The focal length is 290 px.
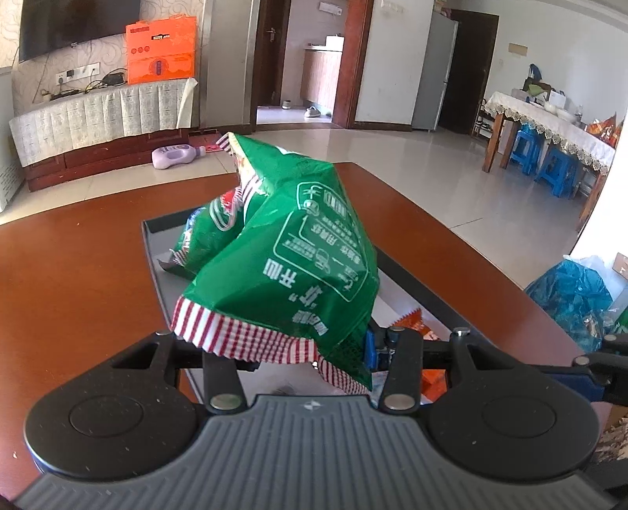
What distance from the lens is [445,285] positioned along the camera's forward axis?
271mm

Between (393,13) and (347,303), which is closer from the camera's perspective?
(347,303)

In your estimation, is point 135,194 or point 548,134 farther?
point 548,134

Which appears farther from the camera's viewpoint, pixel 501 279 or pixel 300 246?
pixel 501 279

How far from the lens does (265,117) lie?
273.8 centimetres

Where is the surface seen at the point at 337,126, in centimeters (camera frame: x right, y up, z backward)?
(19.9, 112.2, -264.5)

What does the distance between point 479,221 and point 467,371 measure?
5.488 ft

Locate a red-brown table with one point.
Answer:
[71, 275]

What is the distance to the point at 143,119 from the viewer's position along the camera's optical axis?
1.316 meters

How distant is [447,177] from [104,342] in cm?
217.9

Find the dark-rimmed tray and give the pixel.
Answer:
(151, 251)

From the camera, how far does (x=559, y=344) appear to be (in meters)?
0.215

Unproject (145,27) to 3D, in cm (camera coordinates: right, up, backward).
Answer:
(-87.9, 112.1, -100.1)

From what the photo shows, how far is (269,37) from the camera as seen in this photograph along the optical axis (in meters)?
2.774

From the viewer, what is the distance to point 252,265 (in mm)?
81

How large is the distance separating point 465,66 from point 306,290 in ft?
16.131

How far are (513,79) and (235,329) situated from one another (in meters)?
4.788

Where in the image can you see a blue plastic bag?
(569,294)

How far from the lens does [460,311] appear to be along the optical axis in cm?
24.6

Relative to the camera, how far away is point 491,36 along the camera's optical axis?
296.9cm
